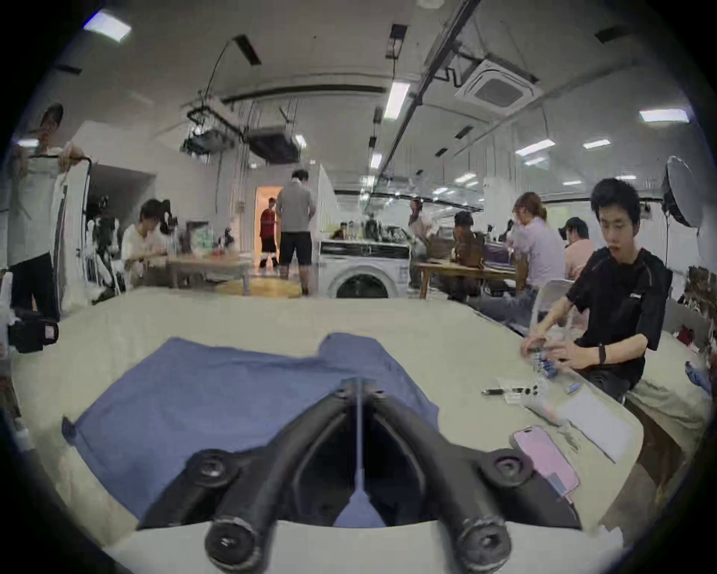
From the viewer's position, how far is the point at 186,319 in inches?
24.28

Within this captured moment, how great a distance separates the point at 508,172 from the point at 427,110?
308.4 cm

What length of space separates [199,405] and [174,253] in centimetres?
131.9

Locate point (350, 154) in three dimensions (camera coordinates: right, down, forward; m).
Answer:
(-0.313, -4.967, 6.958)

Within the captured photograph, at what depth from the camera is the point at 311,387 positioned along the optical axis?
0.381m

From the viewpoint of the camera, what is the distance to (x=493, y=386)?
1.269 ft

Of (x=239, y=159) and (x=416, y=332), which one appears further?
(x=239, y=159)

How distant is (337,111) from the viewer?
17.338 feet

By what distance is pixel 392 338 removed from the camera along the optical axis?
64.1 cm

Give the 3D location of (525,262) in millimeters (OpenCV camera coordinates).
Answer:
(986, -145, 997)

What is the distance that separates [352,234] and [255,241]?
9.875 ft

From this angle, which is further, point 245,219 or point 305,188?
point 245,219

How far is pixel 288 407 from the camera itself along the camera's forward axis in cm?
32.7

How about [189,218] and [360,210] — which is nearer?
[189,218]

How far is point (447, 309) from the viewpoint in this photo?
957 mm

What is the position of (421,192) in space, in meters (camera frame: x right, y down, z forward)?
(2.572, -3.848, 7.849)

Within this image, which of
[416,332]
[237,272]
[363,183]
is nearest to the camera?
[416,332]

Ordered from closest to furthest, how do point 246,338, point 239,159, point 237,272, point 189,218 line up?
point 246,338 < point 237,272 < point 189,218 < point 239,159

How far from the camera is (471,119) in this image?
4.704 m

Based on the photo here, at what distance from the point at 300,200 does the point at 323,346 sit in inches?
93.27

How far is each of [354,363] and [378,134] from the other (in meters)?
8.489

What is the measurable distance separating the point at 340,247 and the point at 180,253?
3.777 ft

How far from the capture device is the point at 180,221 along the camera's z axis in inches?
148.55
